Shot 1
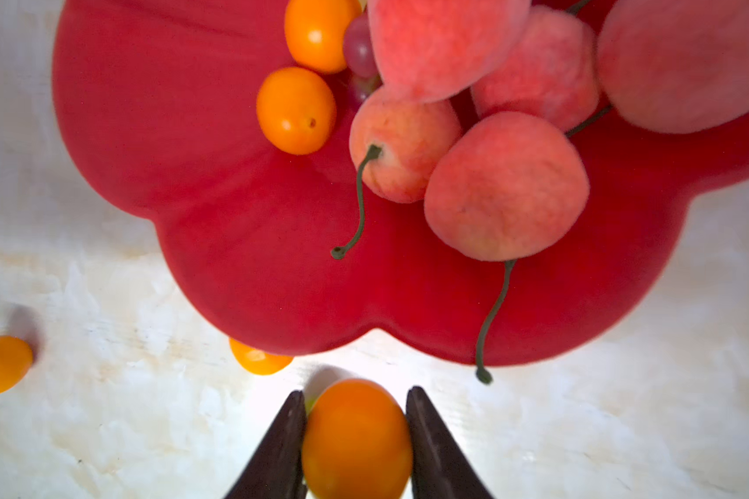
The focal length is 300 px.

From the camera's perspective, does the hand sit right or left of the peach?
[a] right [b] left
b
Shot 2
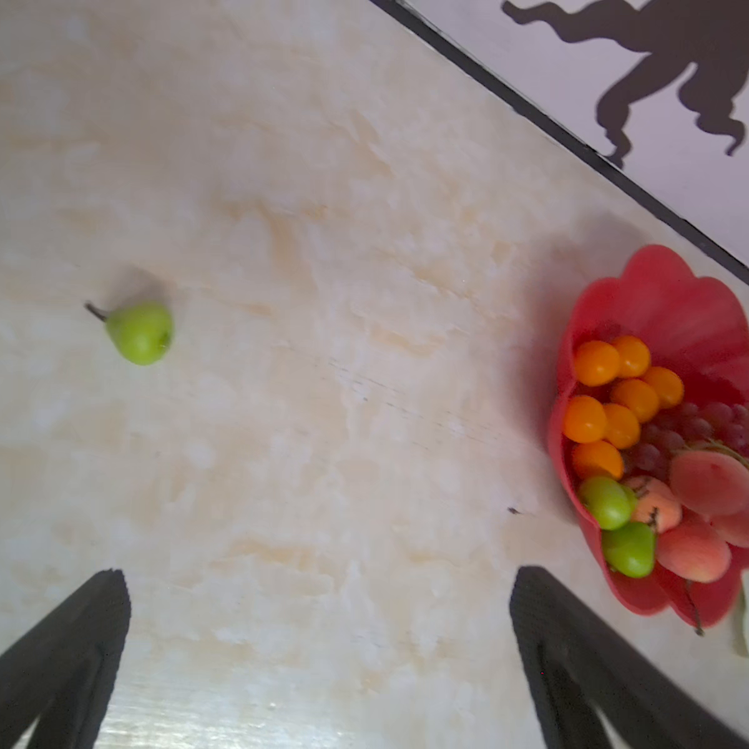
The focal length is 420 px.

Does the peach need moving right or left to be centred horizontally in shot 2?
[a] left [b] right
a
